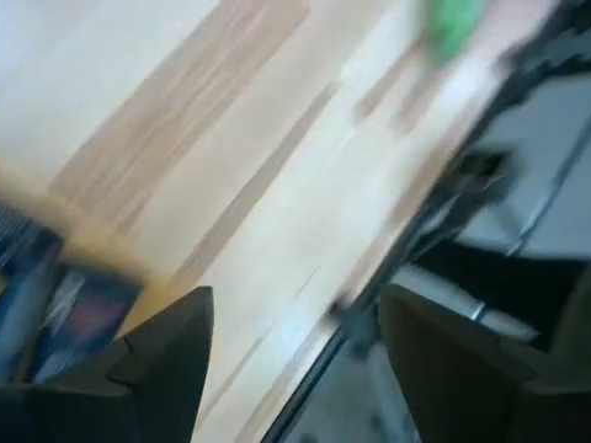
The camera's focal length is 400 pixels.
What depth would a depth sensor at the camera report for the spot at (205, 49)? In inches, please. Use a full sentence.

The image puts the spot at (205, 49) at a depth of 10 in.

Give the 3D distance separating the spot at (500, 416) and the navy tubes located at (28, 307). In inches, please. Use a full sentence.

The segment joining the spot at (500, 416) and the navy tubes located at (28, 307) has a length of 8 in.

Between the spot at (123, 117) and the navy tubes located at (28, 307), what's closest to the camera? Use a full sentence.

In this photo, of the spot at (123, 117) and the navy tubes located at (28, 307), the one closer to the camera is the navy tubes located at (28, 307).

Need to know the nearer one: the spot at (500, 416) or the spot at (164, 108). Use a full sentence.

Of the spot at (500, 416) and the spot at (164, 108), the one in front from the camera's view is the spot at (500, 416).

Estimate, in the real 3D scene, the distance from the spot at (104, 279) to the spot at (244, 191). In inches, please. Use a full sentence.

The segment joining the spot at (104, 279) and the spot at (244, 191) has a length of 4 in.

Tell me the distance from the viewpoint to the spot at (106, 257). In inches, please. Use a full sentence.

The range from the camera to the spot at (106, 257) is 8 in.

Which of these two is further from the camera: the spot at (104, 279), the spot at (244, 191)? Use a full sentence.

Given the spot at (104, 279) and the spot at (244, 191), the farther one from the lens is the spot at (244, 191).

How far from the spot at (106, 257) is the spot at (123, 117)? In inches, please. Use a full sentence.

The spot at (106, 257) lies at a distance from the spot at (123, 117) of about 3 in.

